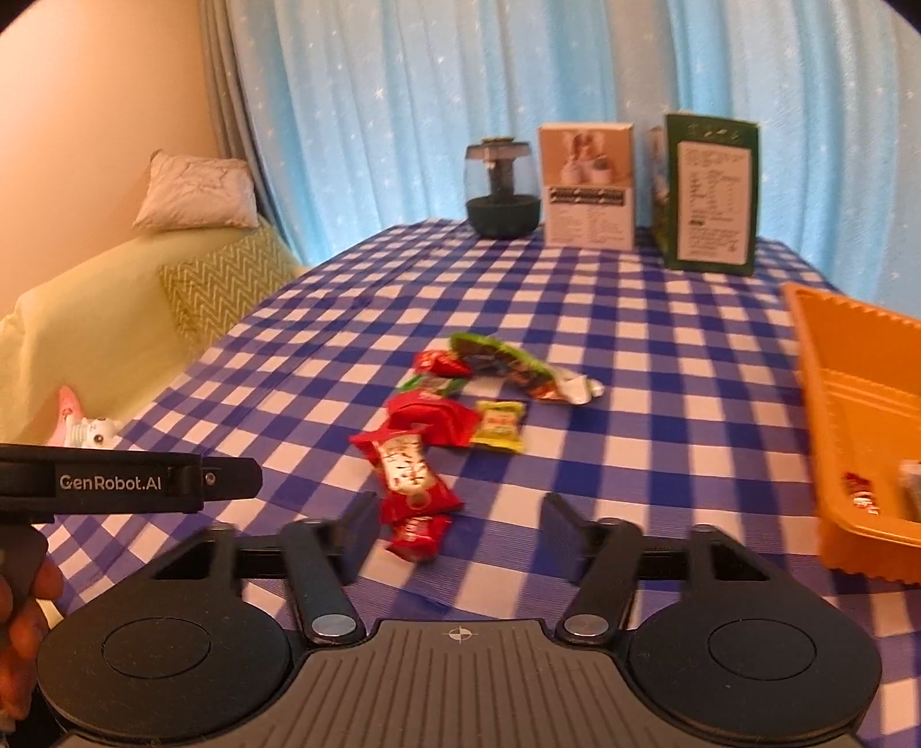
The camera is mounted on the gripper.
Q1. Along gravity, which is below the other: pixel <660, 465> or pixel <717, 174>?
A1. pixel <660, 465>

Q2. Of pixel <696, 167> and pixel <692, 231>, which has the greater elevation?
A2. pixel <696, 167>

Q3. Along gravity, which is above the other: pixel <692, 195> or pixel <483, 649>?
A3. pixel <483, 649>

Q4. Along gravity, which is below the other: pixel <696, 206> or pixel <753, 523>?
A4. pixel <753, 523>

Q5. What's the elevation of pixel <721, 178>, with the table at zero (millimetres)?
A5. 126

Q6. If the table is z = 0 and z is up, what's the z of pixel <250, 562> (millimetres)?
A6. 117

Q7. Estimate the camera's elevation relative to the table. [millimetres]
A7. 185

